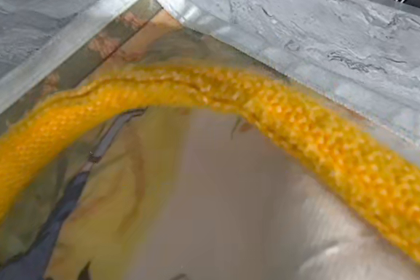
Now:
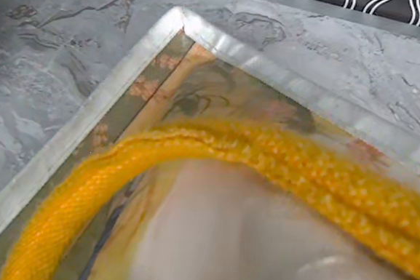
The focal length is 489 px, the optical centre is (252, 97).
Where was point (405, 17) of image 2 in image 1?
out of view
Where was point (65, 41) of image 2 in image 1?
out of view
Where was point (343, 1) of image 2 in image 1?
out of view
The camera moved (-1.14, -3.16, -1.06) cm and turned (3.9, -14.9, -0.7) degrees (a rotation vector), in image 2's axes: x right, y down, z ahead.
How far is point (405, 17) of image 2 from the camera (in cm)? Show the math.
Match in image 1: out of view, so can't triangulate
Estimated depth: about 56.2 cm
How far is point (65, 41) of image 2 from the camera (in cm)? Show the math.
Match in image 1: out of view, so can't triangulate
Estimated depth: about 43.1 cm
